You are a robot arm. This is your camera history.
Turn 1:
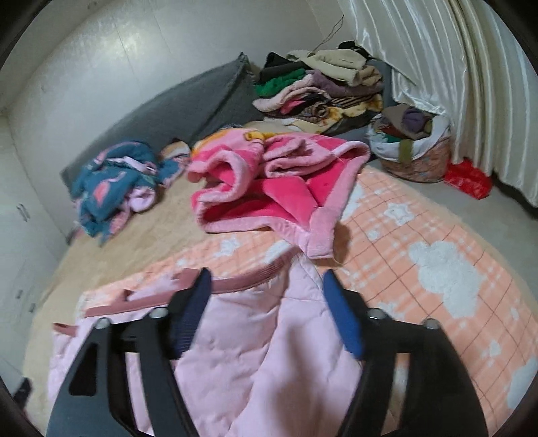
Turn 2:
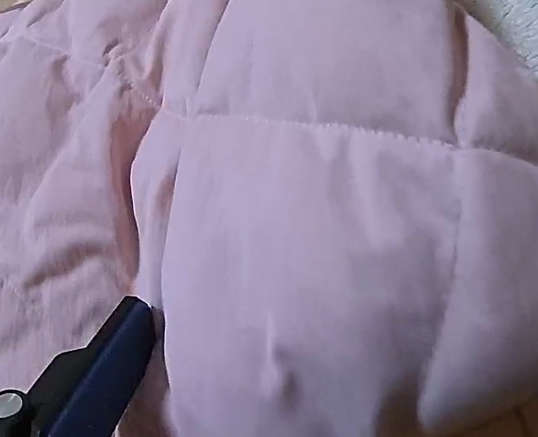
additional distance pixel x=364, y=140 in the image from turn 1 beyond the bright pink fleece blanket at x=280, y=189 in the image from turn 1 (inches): 29.4
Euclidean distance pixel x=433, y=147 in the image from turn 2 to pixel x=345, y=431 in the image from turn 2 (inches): 1.9
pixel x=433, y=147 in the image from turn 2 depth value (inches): 2.8
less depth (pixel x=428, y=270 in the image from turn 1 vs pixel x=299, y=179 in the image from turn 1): pixel x=428, y=270 in the image from turn 1
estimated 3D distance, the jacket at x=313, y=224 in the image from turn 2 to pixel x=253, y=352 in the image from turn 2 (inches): 0.9
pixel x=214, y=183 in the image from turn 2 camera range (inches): 3.7
